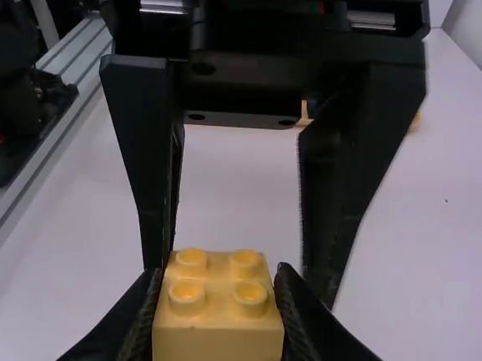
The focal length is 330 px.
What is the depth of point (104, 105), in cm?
52.4
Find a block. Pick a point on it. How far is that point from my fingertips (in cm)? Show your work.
Where the fingertips would meet: pixel (218, 284), depth ~ 9.5 cm
Block: pixel (217, 331), depth ~ 7.4 cm
Ahead = object depth - fingertip depth = 7.4 - 9.5 = -2.1 cm
Right of the fingertips ~ 0.0 cm
Down from the fingertips ~ 0.3 cm
Straight-line distance = sqrt(ahead**2 + right**2 + down**2) = sqrt((-2.1)**2 + 0.0**2 + 0.3**2) = 2.1 cm
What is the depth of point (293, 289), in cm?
7.6
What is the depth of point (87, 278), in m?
0.313
